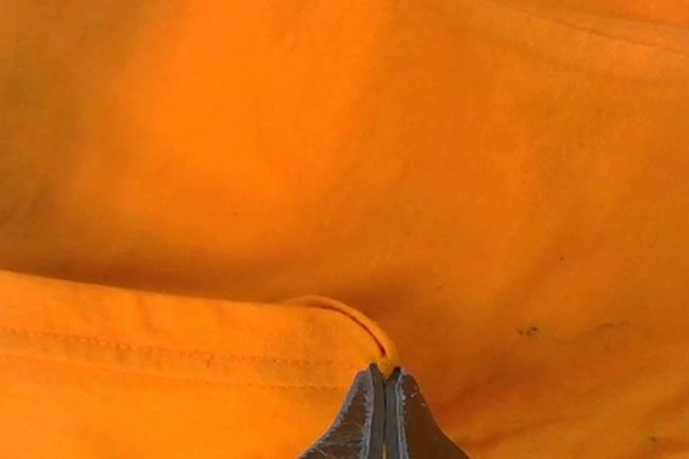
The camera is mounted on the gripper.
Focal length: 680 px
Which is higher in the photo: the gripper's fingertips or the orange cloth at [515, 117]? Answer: the orange cloth at [515, 117]
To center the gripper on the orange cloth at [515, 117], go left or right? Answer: right
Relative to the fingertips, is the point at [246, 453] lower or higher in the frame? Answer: lower
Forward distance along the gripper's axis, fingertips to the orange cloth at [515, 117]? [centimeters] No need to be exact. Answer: 7
